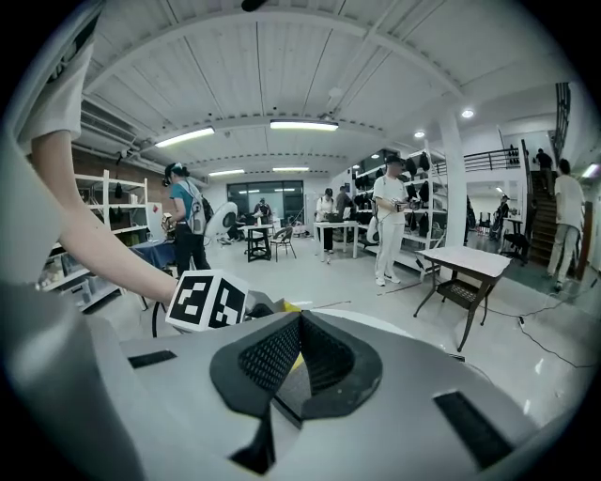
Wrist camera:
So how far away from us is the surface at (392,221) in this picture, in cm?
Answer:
Around 157.8 cm.
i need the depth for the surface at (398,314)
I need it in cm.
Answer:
118.2 cm.
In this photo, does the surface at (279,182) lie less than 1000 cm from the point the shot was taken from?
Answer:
yes
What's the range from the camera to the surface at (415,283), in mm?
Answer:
Somewhere near 1677 mm.
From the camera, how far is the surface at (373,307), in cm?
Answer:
It's about 135.5 cm away.
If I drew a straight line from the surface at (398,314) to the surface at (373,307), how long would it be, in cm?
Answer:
About 27.3 cm, straight-line.
